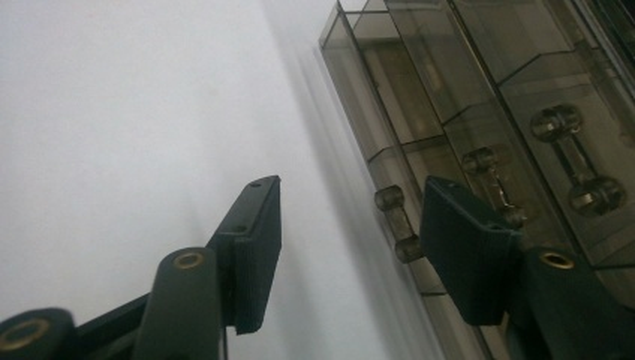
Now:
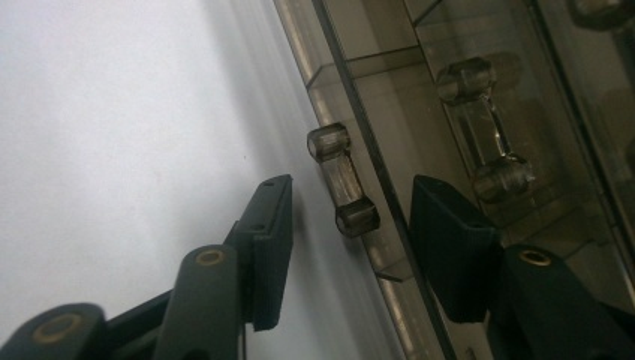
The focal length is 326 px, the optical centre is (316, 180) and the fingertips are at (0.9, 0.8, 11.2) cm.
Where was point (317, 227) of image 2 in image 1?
[375, 259]
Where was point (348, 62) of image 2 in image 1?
[402, 145]
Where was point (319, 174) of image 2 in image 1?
[382, 221]
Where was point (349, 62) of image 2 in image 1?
[403, 145]
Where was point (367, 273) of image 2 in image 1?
[413, 294]
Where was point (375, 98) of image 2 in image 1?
[420, 168]
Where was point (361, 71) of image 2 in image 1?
[410, 150]
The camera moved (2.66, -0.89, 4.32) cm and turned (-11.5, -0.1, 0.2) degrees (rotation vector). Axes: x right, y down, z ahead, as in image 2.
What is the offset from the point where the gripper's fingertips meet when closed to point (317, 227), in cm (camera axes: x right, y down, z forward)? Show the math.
Same point in image 1: (375, 259)
Lens distortion: small
Corrected for the turn = (375, 259) rotated by (11.5, 0.1, -0.2) degrees = (374, 192)
Disparity in x = 374 − 317 = 57 px
Pixels from centre = 374 − 316 = 58 px
Depth = (focal length × move right − pixels from centre × move ahead) ÷ disparity = (326 × 2.66 − 58 × 4.32) ÷ 57 = (867.16 − 250.56) ÷ 57 = 616.6 ÷ 57 = 10.8 cm
Right of the camera = (x − centre x) × depth ÷ focal length = (317 − 316) × 10.8 ÷ 326 = 0.0 cm
Down from the camera = (y − centre y) × depth ÷ focal length = (227 − 180) × 10.8 ÷ 326 = 1.6 cm
From the fingertips = (right, down, depth) − fingertips = (0.0, 1.6, 10.8) − (0.9, 0.8, 11.2) = (-0.9, 0.8, -0.4) cm
Is that point where the fingertips would close? yes
